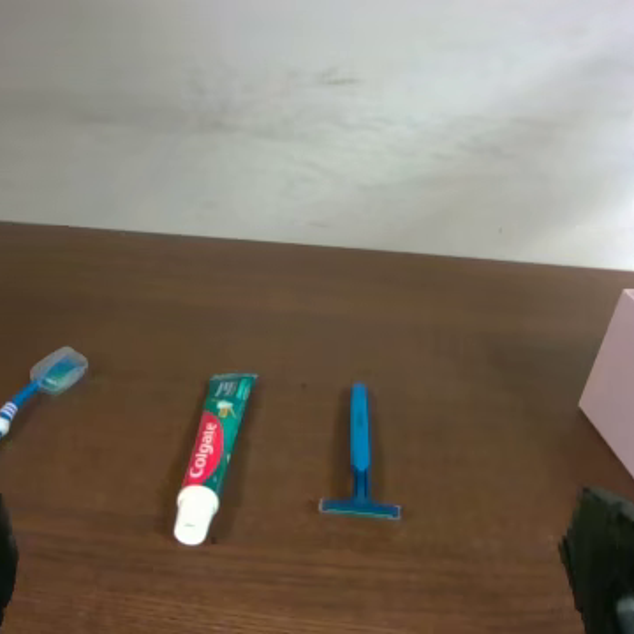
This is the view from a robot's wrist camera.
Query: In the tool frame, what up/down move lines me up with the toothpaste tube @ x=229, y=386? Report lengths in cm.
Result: down: 13.5 centimetres
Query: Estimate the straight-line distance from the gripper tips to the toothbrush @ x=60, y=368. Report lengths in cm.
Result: 33.6 centimetres
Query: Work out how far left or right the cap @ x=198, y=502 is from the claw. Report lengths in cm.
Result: left: 4.9 centimetres
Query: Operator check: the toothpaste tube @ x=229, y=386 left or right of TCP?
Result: left
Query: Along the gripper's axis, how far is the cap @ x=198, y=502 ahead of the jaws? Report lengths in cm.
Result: 14.5 centimetres
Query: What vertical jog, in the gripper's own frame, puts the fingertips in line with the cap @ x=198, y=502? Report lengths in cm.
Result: down: 13.6 centimetres
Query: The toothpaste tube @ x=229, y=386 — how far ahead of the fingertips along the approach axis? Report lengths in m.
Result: 0.250 metres
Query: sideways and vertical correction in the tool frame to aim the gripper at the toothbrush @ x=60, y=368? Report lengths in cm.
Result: left: 16.1 centimetres, down: 13.1 centimetres
